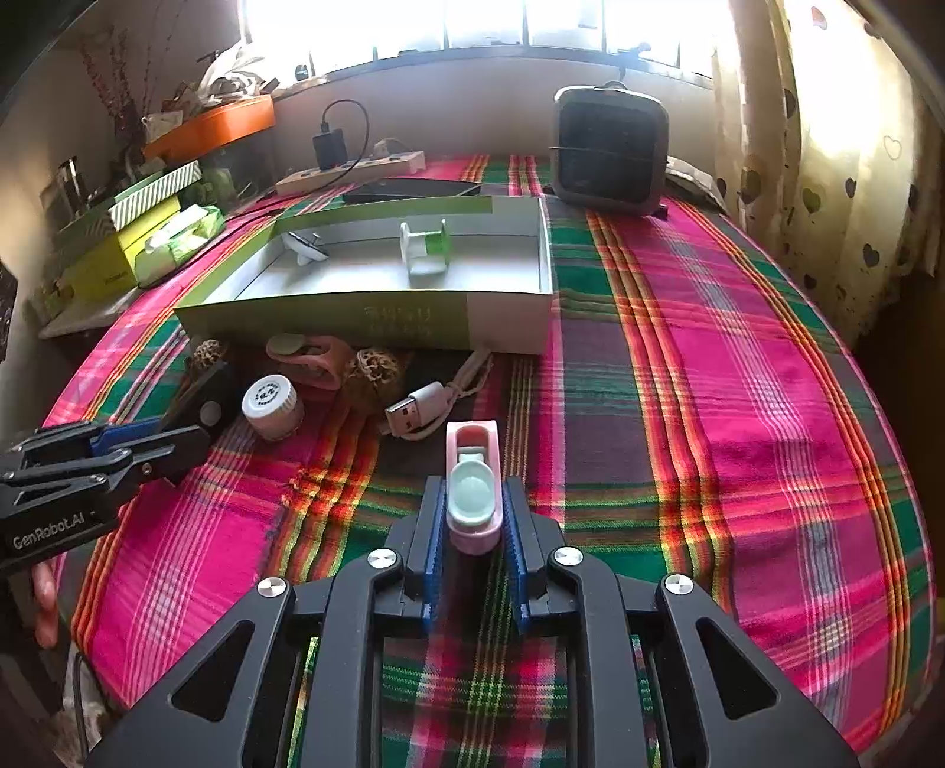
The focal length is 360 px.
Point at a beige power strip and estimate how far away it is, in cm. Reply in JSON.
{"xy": [405, 163], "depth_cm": 44.9}
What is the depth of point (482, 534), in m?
0.100
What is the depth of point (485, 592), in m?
0.105
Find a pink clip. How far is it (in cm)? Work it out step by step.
Position in the image: (473, 468)
Edge pixels: (447, 489), (501, 487)
Span in the image = sqrt((501 - 447)^2 + (489 - 487)^2) = 54 px
True span: about 1.7 cm
Depth = focal length * true span / span in the image = 360 * 1.7 / 54 = 11.3 cm
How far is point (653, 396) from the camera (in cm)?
15.6
